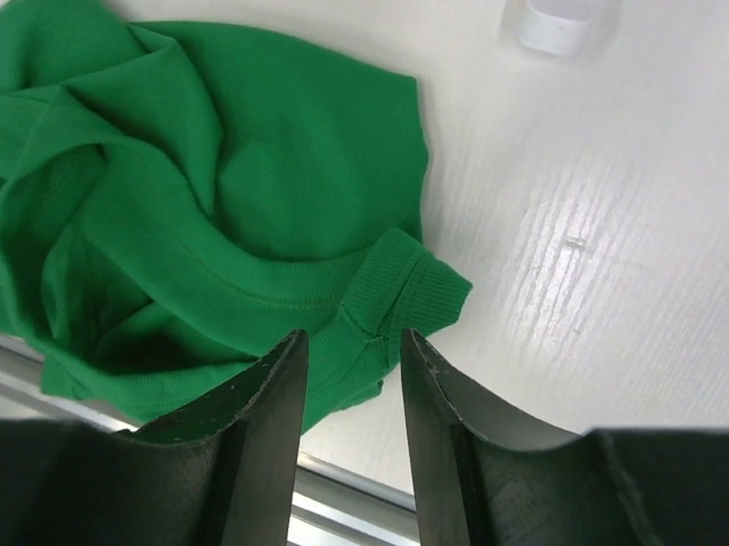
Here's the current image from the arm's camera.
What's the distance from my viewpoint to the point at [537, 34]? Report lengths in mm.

Maybe 179 millimeters.

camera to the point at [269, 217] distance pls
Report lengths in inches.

I'd estimate 8.5 inches.

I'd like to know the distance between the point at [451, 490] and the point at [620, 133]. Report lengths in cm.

Just about 19.3 centimeters.

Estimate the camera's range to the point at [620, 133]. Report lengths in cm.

Roughly 20.0 centimeters from the viewpoint.

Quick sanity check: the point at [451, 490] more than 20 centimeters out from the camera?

Nope

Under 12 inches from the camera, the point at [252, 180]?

Yep

